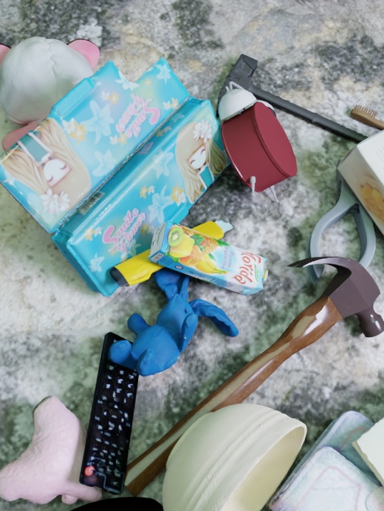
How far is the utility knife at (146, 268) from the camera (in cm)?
69.9
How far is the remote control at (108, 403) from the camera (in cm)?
62.4
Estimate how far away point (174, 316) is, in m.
0.609
